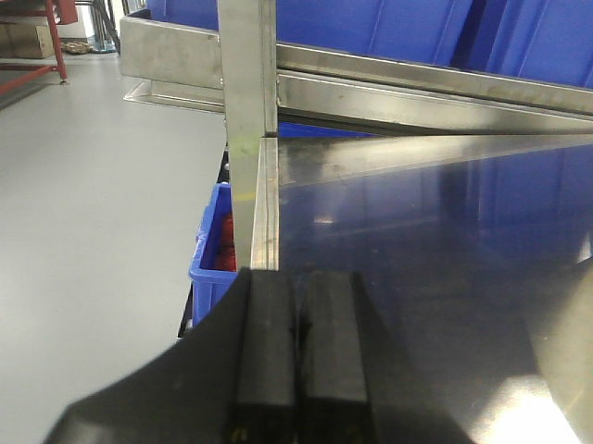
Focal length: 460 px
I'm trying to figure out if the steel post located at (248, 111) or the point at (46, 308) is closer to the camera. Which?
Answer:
steel post located at (248, 111)
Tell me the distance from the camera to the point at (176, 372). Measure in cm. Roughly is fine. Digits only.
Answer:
7
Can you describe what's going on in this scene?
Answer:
A dark two-part gripper reaches in from the bottom of the view toward a shiny metal work surface with an upright metal post at its edge. Behind it are metal rails with large blue containers above them, and a plain grey floor stretches off to the left. Another blue container with something red inside can be partly seen beside the post.
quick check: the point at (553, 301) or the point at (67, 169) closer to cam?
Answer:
point at (553, 301)
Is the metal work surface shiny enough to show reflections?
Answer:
Yes, it shows reflections.
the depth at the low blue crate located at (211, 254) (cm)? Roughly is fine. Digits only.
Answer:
85
